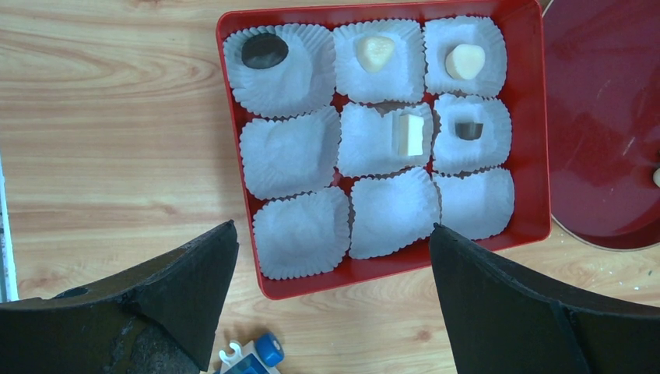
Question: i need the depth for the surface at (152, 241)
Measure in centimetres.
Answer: around 27.7cm

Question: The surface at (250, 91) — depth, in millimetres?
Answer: around 270mm

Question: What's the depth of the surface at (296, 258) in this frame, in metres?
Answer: around 0.283m

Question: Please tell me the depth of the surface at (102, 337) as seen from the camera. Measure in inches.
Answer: around 2.4in

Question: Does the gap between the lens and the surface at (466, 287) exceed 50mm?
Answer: yes

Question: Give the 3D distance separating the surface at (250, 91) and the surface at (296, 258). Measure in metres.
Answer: around 0.142m

